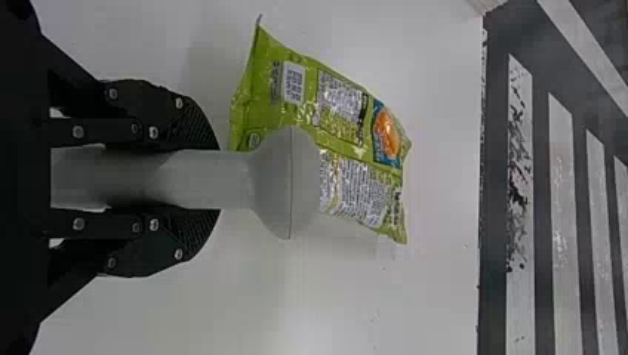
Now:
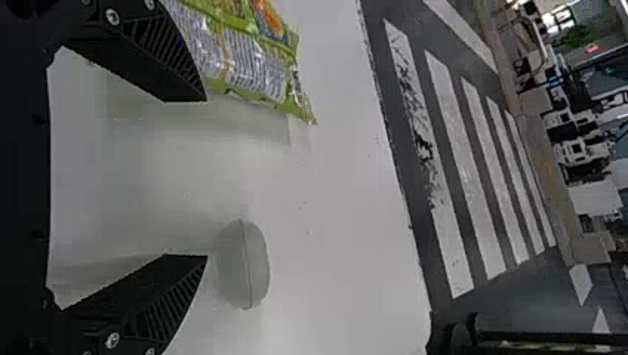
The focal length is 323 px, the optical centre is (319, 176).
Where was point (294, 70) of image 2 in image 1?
[397, 191]
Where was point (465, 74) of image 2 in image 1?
[593, 127]
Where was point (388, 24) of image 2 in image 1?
[513, 60]
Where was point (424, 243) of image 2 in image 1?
[488, 307]
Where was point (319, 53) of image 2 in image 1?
[428, 150]
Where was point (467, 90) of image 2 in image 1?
[590, 146]
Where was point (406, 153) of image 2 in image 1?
[495, 204]
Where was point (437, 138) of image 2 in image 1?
[536, 195]
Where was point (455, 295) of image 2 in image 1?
out of view
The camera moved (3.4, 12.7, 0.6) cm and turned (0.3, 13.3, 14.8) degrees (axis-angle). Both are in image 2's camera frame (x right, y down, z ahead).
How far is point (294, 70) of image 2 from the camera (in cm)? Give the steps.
Match in image 1: (397, 191)
Lens distortion: small
Without the rotation = (397, 191) rotated by (-0.3, -13.3, -14.8) degrees = (323, 182)
Shift in y = 182 - 70 = 112 px
Pixels from centre = 182 - 176 = 6 px
Depth = (focal length · move down - pixels from centre · move ahead) / shift = (323 · 12.7 - 6 · 0.6) / 112 = (4102.1 - 3.6) / 112 = 4098.5 / 112 = 36.6 cm
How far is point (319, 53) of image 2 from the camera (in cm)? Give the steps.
Match in image 1: (428, 150)
Lens distortion: small
Without the rotation = (428, 150) rotated by (-0.3, -13.3, -14.8) degrees = (341, 136)
Shift in y = 136 - 53 = 83 px
Pixels from centre = 136 - 176 = -40 px
Depth = (focal length · move down - pixels from centre · move ahead) / shift = (323 · 12.7 - (-40) · 0.6) / 83 = (4102.1 - (-24)) / 83 = 4126.1 / 83 = 49.7 cm
